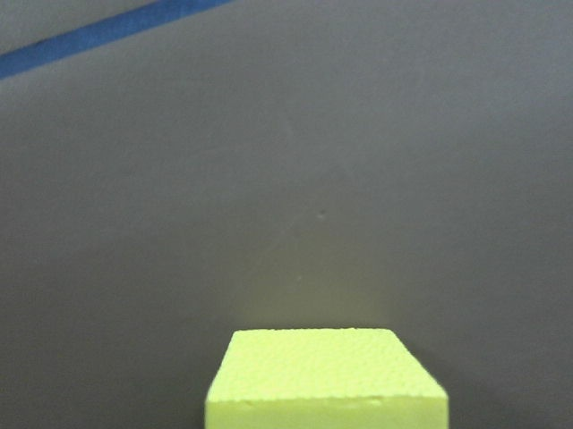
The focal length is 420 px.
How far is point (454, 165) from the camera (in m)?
0.162
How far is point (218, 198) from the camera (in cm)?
16.6
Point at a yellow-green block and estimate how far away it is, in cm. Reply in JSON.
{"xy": [283, 379], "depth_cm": 11.7}
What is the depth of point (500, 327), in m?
0.157
